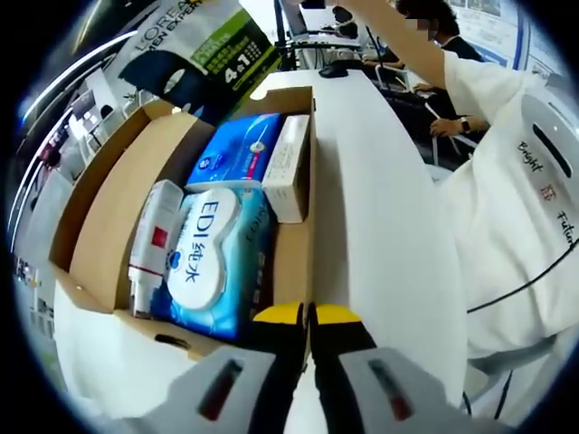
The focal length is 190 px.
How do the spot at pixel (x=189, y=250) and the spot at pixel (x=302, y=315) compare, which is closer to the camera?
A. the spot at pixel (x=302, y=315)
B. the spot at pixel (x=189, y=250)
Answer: A. the spot at pixel (x=302, y=315)
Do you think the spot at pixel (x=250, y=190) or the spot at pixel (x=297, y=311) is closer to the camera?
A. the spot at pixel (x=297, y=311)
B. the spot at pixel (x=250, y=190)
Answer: A. the spot at pixel (x=297, y=311)
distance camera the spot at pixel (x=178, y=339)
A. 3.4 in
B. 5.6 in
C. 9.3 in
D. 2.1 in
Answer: A. 3.4 in
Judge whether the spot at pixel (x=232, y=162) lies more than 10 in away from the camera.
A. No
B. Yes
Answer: A. No
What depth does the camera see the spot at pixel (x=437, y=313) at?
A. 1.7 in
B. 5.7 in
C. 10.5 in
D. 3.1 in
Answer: B. 5.7 in
